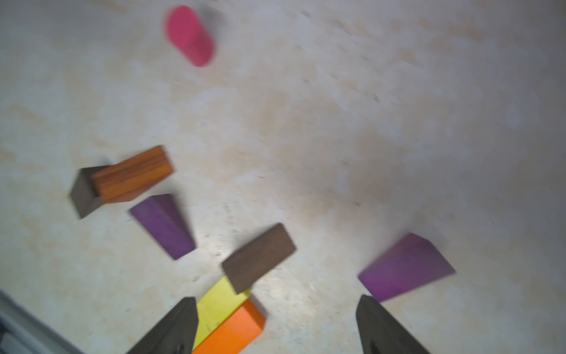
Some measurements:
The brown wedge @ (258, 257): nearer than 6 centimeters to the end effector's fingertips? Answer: nope
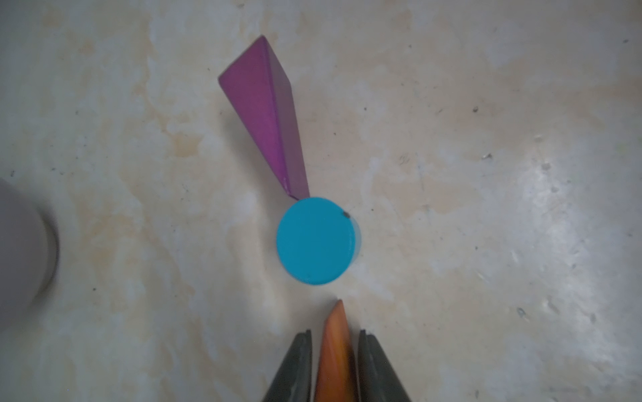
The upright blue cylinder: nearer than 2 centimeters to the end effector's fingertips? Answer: nope
